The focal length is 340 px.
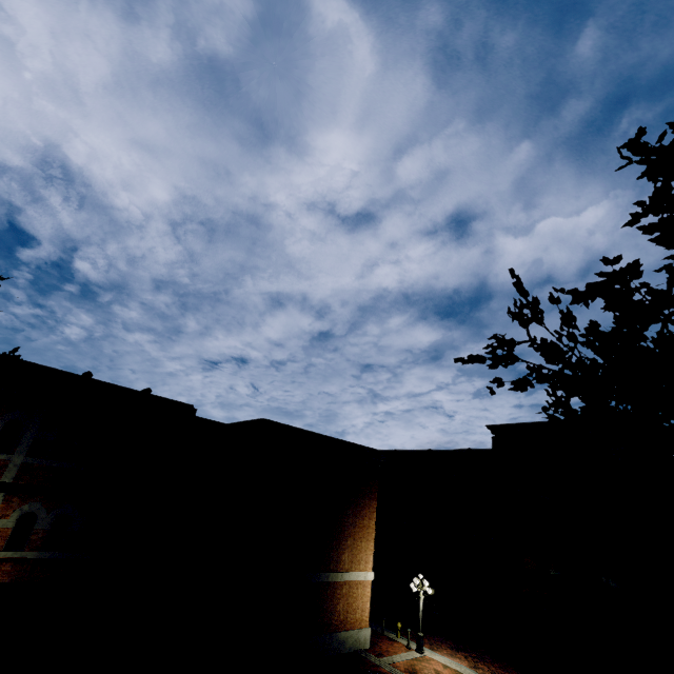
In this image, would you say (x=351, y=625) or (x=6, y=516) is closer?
(x=6, y=516)

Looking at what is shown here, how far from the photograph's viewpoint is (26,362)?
2748 centimetres

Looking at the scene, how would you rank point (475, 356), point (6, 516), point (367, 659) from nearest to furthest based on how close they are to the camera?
point (475, 356), point (6, 516), point (367, 659)

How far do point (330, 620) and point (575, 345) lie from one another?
809 inches

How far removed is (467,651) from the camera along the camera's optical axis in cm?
2045

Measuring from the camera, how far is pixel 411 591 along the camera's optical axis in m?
32.8

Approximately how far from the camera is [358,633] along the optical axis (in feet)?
60.5

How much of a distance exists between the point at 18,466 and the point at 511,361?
610 inches

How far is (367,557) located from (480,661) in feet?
27.5

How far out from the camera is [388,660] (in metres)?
17.4

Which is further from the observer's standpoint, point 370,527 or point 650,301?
point 370,527

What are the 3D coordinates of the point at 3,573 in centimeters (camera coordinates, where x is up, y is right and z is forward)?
(-757, -1067, 1079)

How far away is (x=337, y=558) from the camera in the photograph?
61.9 ft

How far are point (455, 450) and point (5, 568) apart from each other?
3597cm

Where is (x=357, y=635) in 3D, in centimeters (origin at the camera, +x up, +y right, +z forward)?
(-1627, 112, 1836)

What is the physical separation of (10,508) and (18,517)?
42 centimetres

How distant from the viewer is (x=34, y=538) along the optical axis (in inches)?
450

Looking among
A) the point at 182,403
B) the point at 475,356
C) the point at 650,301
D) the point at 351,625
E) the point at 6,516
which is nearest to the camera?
the point at 650,301

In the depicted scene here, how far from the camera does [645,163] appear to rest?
7.65ft

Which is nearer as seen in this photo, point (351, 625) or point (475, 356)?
point (475, 356)

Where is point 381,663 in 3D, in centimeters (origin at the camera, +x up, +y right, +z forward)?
(-1640, 225, 1691)

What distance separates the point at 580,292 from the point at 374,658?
22515 millimetres

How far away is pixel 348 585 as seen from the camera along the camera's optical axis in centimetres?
1889
